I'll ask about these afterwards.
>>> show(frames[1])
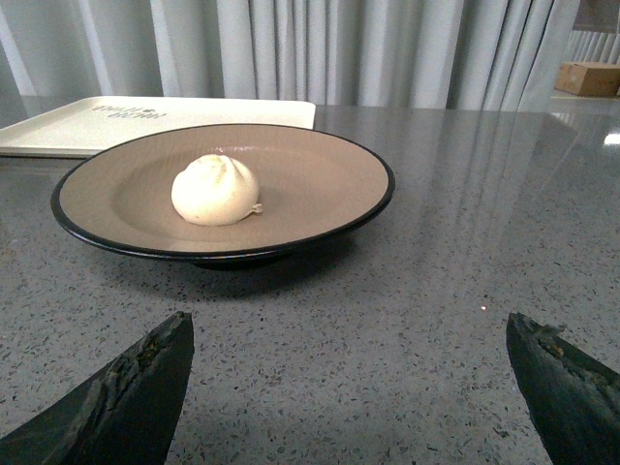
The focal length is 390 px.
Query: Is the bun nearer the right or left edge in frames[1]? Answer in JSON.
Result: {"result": "left"}
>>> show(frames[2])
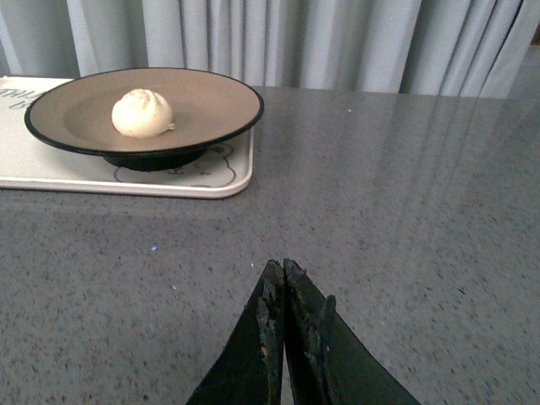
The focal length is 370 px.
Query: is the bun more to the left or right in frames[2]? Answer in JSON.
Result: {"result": "left"}
